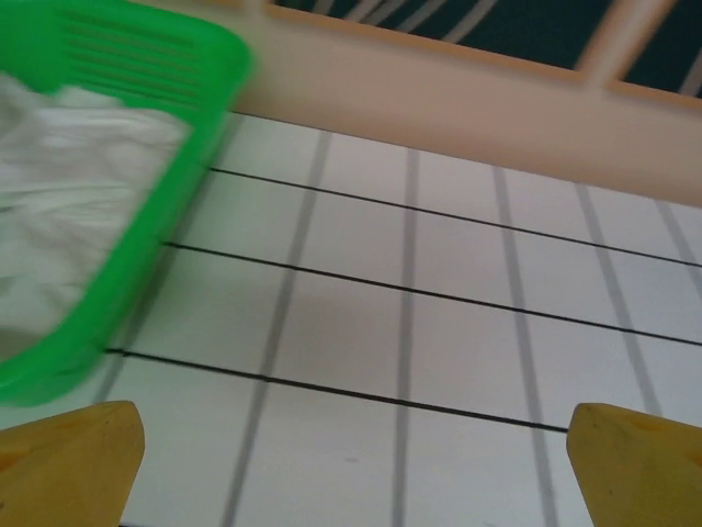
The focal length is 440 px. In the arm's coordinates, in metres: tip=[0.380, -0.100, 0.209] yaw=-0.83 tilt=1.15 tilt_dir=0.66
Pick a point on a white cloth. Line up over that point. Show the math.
White cloth: pixel (77, 209)
Going straight down, the gripper lands: below the picture
Gap right in the picture ≈ -0.177 m
Gap up in the picture ≈ 0.197 m
Picture right, in the arm's axes = (cos(yaw), sin(yaw)) = (cos(-0.83), sin(-0.83)) = (0.675, -0.738)
Picture up, in the arm's axes = (-sin(yaw), cos(yaw)) = (0.738, 0.675)
Move = gap right × picture right + gap up × picture up = -0.177 × (0.675, -0.738) + 0.197 × (0.738, 0.675) = (0.026, 0.264) m
Target = tip + move = (0.380, -0.100) + (0.026, 0.264) = (0.406, 0.164) m
Distance to move = √(0.026² + 0.264²) = 0.265 m
Lined up to begin with (within 0.02 m)? 0.265 ≥ 0.02, so no
